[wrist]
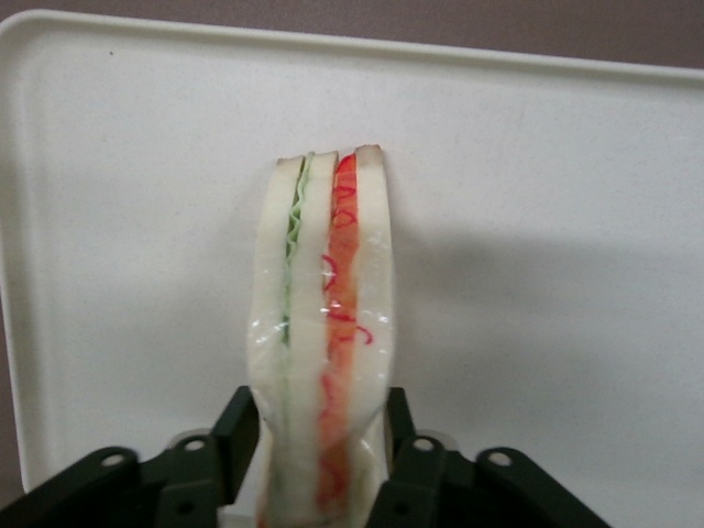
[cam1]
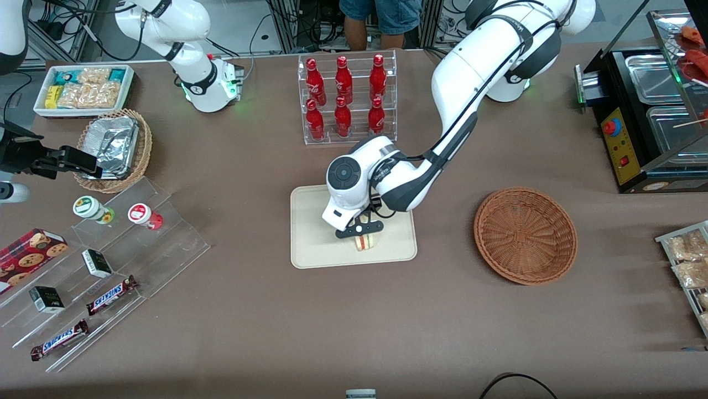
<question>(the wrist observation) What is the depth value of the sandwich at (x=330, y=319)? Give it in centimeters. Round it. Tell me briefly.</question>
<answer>Somewhere near 14 cm.</answer>
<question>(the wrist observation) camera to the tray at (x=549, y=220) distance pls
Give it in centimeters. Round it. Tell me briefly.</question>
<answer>Looks like 19 cm.</answer>
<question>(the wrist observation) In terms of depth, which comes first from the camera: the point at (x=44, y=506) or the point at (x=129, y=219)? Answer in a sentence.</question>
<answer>That's the point at (x=44, y=506).</answer>
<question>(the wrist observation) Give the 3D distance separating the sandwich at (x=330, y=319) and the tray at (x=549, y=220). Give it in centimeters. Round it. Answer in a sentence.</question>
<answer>My estimate is 11 cm.</answer>
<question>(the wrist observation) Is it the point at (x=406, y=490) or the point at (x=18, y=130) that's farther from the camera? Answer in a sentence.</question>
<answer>The point at (x=18, y=130) is further.</answer>
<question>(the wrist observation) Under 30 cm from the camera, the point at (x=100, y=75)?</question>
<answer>Yes</answer>
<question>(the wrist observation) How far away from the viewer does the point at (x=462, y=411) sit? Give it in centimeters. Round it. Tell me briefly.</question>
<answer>Depth: 21 cm.</answer>
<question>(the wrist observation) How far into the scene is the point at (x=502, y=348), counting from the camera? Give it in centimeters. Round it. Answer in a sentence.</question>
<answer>That's 20 cm.</answer>
